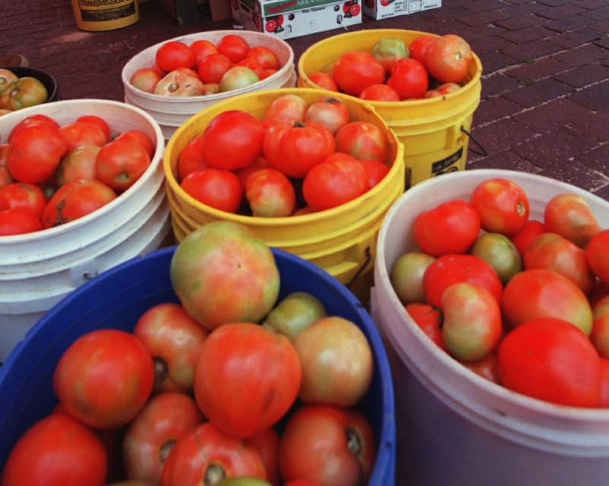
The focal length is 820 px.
### how long the white bucket rim at [213, 96] in real life
Use meters.
0.27 m.

### Not the length, the width: how wide is the yellow plastic bucket at [304, 231]? Use meters.
0.28 m.

### Compute the depth of the yellow plastic bucket at [304, 231] in camera coordinates. Use meters.
0.95 m.

